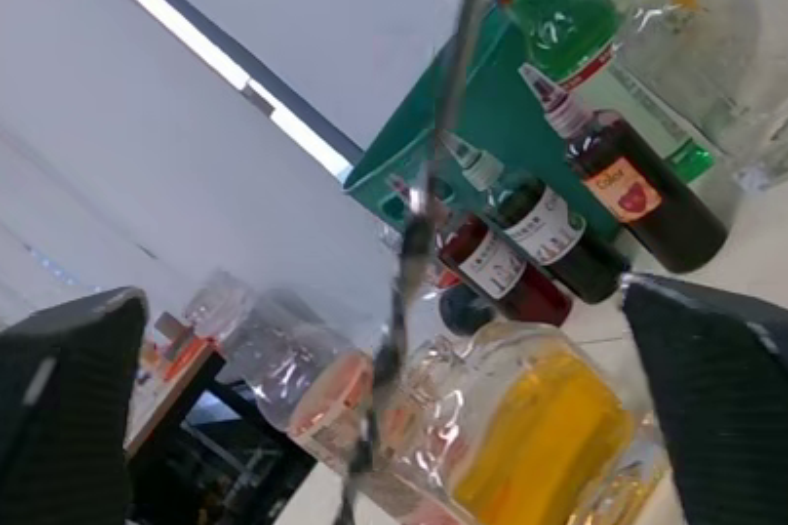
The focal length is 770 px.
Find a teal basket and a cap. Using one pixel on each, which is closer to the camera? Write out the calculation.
Teal basket: pixel (502, 121), depth ~ 49.1 cm
Cap: pixel (568, 116), depth ~ 41.5 cm
Comparison: 41.5 < 49.1
Answer: cap
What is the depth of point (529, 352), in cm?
33.5
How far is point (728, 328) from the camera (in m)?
0.076
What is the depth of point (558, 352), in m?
0.333
